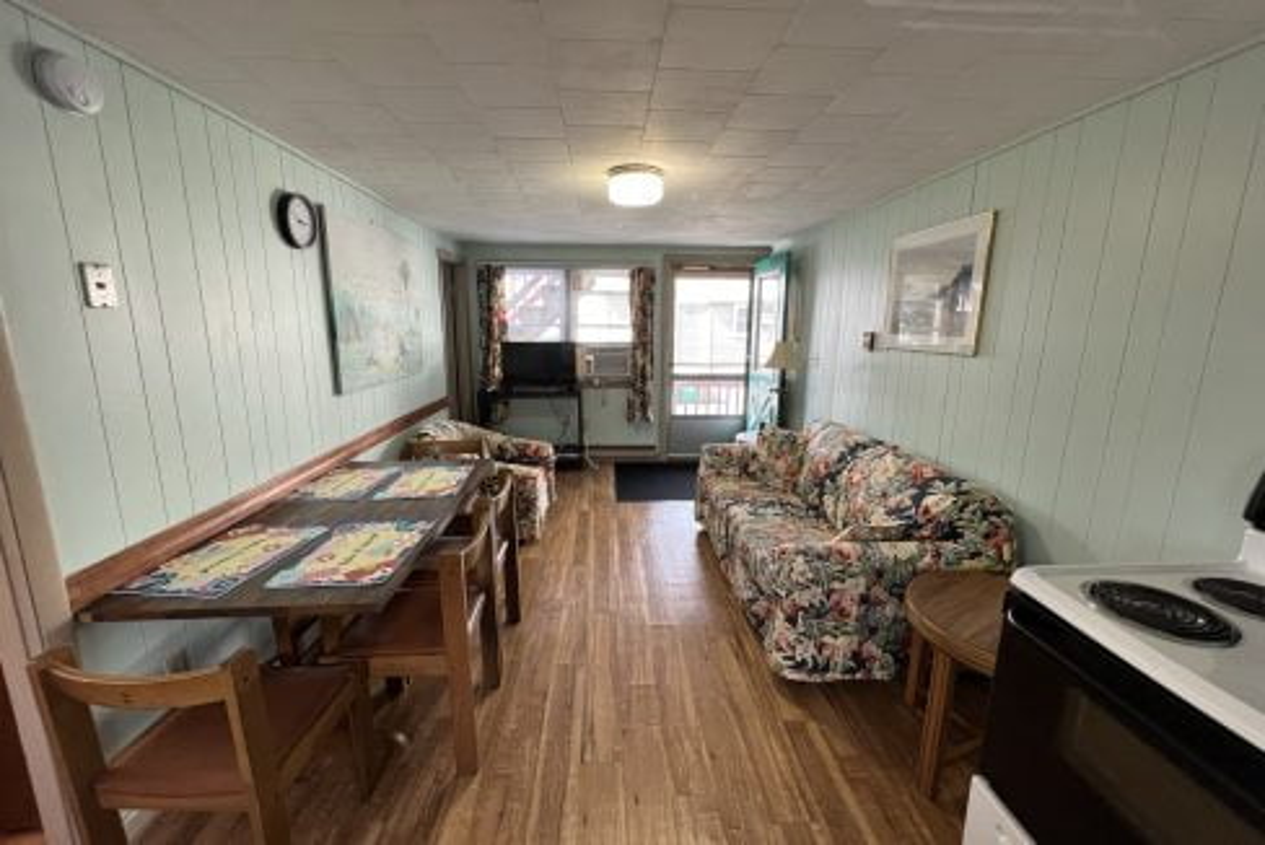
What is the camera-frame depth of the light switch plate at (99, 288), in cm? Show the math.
Edge pixels: (99, 262), (99, 309)
Physical size across the view ≈ 12.7 cm
Size in pixels = 309 - 262 = 47 px
Focal length ≈ 530 px
Distance = focal length * physical size / size in pixels = 530 * 12.7 / 47 = 143.2 cm
